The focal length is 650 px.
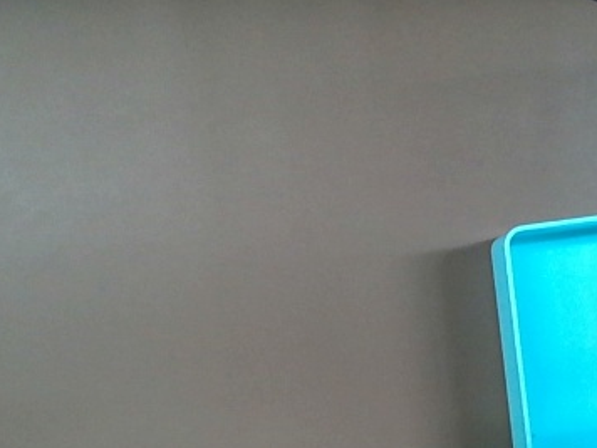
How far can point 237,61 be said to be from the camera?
23.93 inches

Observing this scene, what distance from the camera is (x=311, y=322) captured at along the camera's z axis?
1.956ft

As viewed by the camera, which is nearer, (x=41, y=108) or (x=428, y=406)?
(x=428, y=406)

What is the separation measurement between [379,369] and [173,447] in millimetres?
207

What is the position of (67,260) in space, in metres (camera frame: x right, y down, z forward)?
(-0.210, 0.035, 0.618)

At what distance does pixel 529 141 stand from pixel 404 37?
0.146 meters

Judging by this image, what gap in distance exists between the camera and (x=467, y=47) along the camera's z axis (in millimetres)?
589

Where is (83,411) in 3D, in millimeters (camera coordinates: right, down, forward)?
(-200, 176, 613)

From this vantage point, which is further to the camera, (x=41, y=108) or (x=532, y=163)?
(x=41, y=108)

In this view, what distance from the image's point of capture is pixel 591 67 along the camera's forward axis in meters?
0.579

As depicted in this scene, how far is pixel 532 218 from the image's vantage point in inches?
22.84

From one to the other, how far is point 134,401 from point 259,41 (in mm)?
350

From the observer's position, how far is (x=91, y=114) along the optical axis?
2.030ft

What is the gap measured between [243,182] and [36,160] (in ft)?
0.625

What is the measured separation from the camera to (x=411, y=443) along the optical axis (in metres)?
0.585

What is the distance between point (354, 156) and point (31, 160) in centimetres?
29.5

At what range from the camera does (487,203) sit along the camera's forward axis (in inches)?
23.00

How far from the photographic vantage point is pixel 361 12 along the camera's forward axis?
0.599m

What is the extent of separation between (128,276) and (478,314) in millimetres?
325

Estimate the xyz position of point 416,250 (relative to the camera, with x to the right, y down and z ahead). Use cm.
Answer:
(10.9, 2.5, 58.9)
